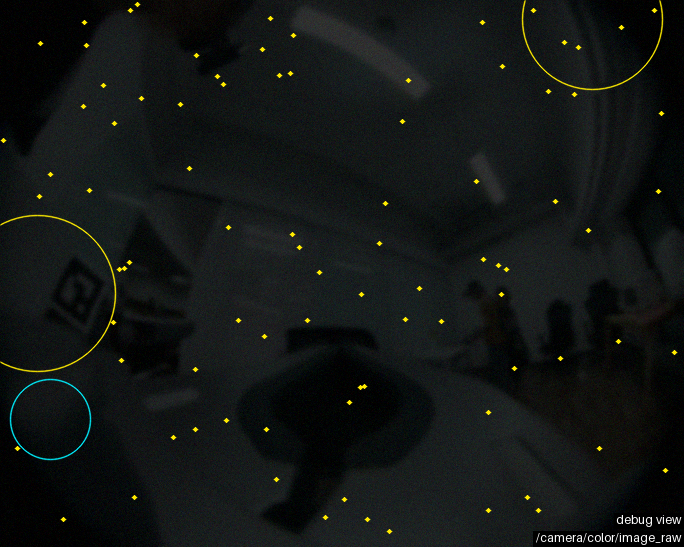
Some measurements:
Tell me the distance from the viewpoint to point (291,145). 1.84 meters
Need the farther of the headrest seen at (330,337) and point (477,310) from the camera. point (477,310)
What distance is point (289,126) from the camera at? 1.52 meters
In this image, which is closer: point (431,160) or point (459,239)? point (431,160)
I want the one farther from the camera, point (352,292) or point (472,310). point (472,310)
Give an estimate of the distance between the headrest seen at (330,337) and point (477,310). 3.46 meters
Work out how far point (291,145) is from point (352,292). 2.12 meters
